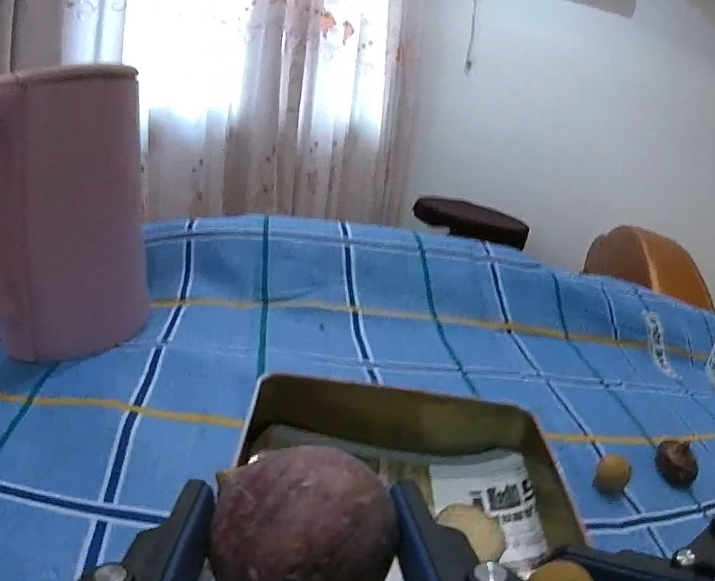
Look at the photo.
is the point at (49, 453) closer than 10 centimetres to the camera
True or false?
false

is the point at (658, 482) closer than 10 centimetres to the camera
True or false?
false

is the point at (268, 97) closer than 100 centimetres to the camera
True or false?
false

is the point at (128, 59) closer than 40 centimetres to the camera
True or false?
false

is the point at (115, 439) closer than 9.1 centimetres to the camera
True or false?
false

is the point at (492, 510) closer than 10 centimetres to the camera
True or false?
false

